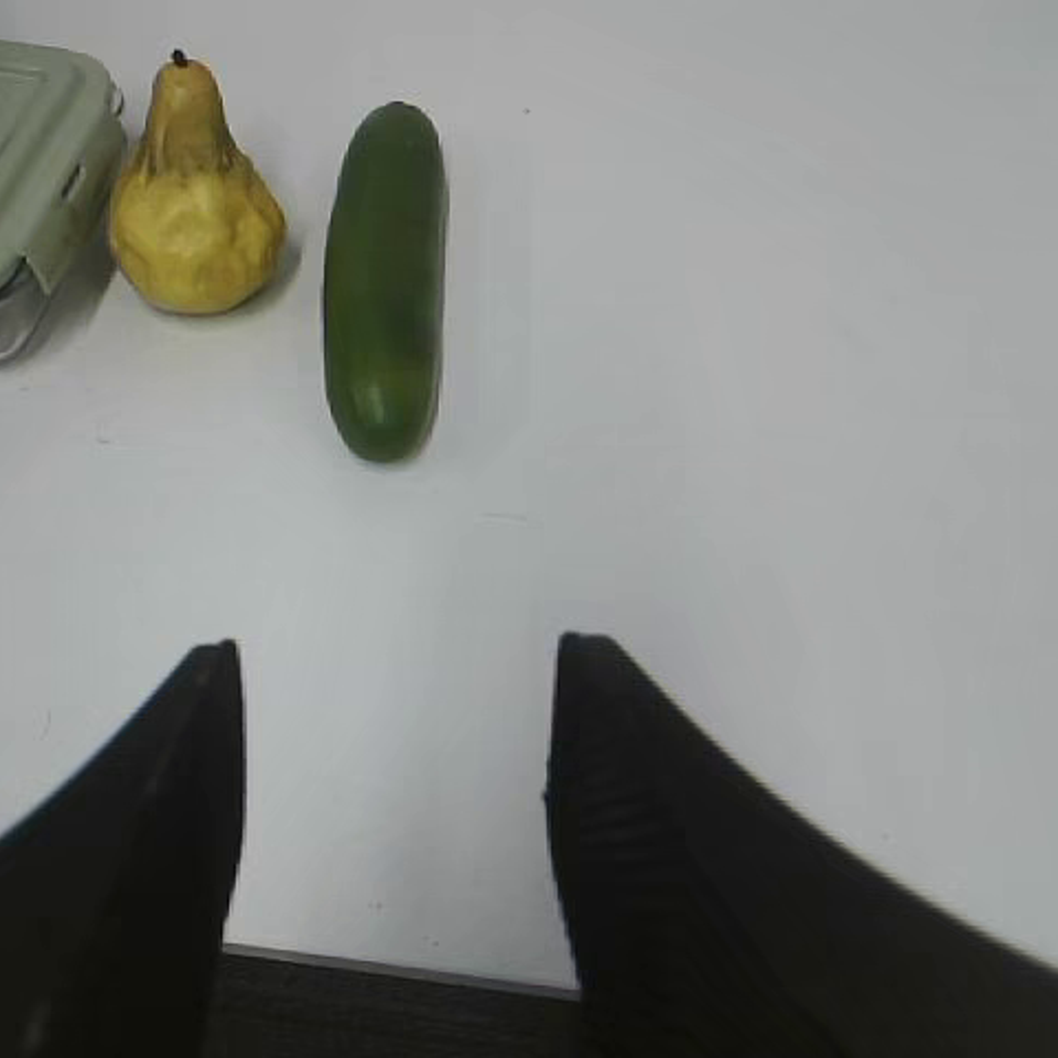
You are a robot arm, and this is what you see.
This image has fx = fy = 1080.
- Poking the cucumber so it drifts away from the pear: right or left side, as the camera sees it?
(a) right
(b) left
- (b)
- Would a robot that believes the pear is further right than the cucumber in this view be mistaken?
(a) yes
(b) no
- (a)
